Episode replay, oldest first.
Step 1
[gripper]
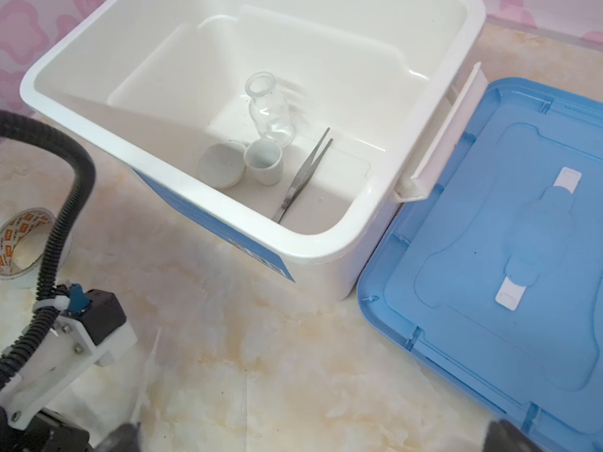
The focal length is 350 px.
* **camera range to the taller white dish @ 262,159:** 0.418 m
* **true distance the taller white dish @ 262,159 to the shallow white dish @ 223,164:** 0.051 m
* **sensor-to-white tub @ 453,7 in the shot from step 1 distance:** 0.266 m
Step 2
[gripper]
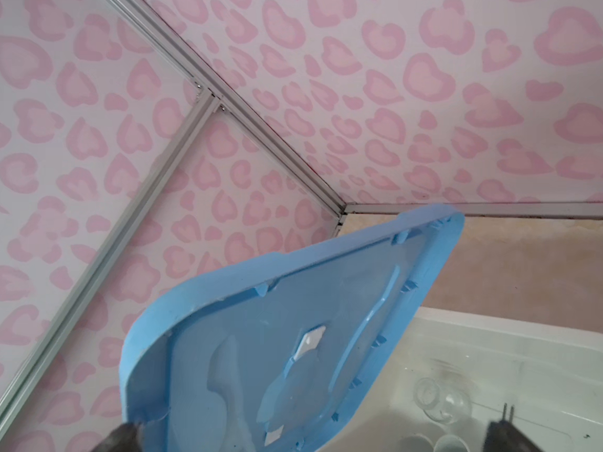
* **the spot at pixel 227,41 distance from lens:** 0.623 m
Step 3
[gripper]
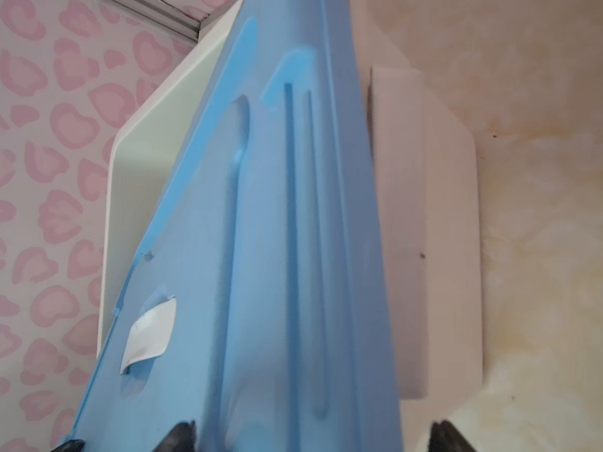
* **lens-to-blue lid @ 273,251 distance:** 0.099 m
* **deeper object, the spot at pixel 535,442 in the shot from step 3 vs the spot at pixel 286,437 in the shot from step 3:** The spot at pixel 535,442 in the shot from step 3
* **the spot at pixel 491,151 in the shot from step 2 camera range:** 0.514 m
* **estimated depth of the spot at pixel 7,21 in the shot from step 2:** 0.562 m
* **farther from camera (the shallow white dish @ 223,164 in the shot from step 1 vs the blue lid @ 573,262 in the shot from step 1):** The shallow white dish
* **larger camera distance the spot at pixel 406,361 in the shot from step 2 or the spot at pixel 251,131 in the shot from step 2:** The spot at pixel 251,131 in the shot from step 2
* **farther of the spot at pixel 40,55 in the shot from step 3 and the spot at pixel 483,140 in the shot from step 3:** The spot at pixel 40,55 in the shot from step 3
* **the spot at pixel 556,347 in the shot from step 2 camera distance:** 0.269 m
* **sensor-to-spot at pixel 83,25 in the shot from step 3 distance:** 0.630 m
